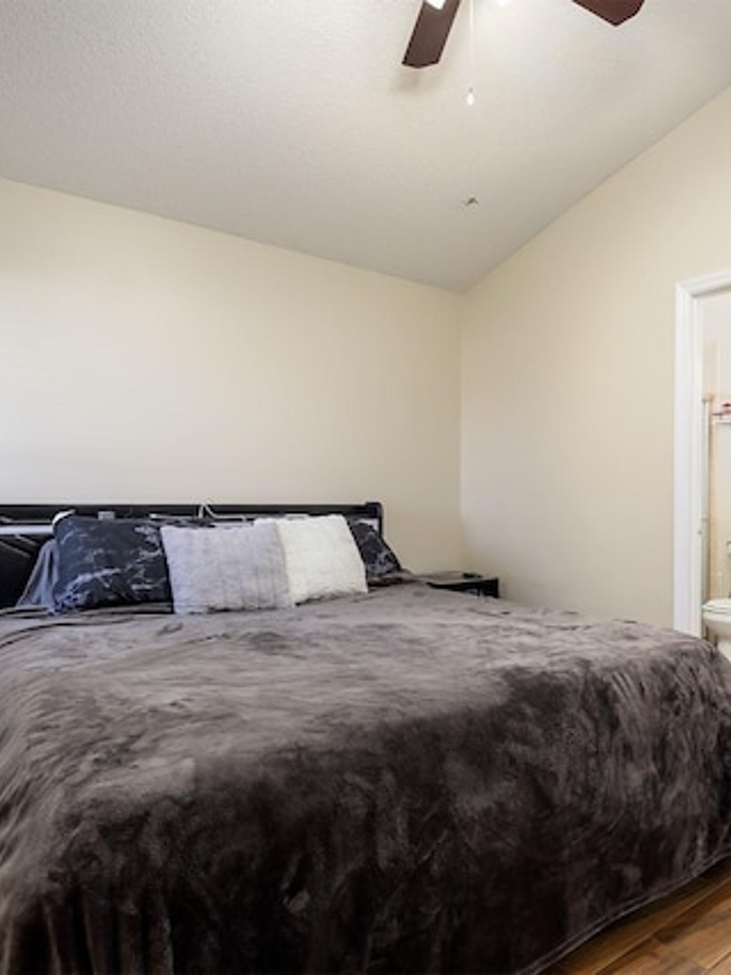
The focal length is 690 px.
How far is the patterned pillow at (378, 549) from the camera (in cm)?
348.6
